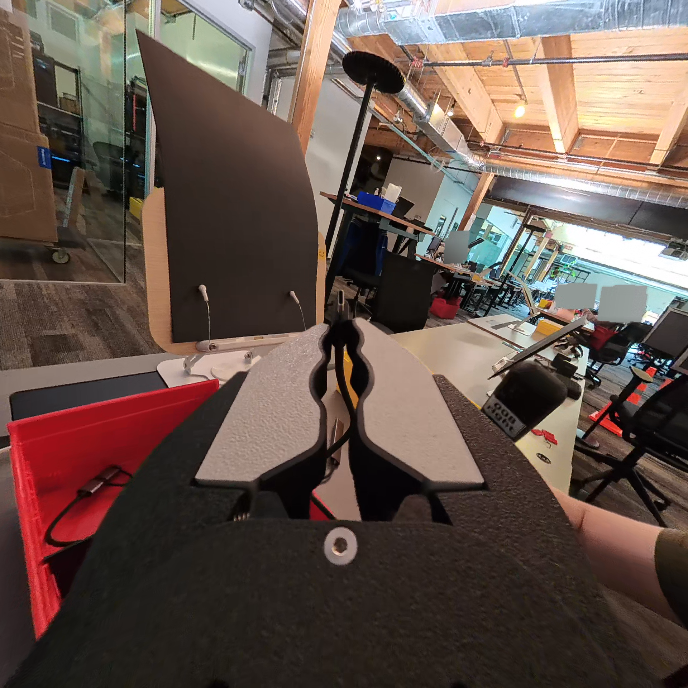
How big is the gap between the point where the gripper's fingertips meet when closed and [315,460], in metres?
0.083

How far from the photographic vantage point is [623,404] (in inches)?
71.99

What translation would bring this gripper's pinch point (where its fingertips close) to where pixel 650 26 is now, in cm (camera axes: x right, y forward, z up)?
(180.1, 154.9, 185.5)

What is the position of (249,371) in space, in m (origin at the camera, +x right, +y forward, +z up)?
(-0.031, 0.095, -0.009)

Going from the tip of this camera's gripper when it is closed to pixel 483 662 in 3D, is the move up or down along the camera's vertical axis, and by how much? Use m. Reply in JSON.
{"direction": "down", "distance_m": 0.051}

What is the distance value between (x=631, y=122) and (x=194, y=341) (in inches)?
254.55

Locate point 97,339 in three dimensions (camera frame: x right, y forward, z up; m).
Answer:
(-1.461, 1.712, 0.027)

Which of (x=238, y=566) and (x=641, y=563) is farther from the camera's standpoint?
(x=641, y=563)

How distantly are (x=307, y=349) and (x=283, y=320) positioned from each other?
1.547 ft

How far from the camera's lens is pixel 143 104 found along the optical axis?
3.355 m

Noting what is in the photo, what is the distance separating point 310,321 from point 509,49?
15.768 ft

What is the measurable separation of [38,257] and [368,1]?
133.81 inches

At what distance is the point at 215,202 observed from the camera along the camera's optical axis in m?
0.446

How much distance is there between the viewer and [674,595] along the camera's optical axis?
1.067ft

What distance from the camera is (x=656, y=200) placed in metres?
4.301

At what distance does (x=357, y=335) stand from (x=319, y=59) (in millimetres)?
3519

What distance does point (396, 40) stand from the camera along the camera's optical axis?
2.635m

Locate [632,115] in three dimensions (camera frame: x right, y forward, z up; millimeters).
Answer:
(3965, 3965, 3138)

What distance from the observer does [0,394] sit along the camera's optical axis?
41.7 cm

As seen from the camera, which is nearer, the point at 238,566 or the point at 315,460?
the point at 238,566

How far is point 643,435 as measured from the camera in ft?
5.401

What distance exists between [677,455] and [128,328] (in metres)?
3.404

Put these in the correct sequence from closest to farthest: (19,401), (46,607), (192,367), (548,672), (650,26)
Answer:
(548,672) → (46,607) → (19,401) → (192,367) → (650,26)

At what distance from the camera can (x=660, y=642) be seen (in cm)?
116.5

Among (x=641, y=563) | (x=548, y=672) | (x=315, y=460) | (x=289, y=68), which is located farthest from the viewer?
(x=289, y=68)

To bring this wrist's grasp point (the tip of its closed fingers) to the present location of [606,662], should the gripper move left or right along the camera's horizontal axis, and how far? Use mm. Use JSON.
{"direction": "right", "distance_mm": 37}
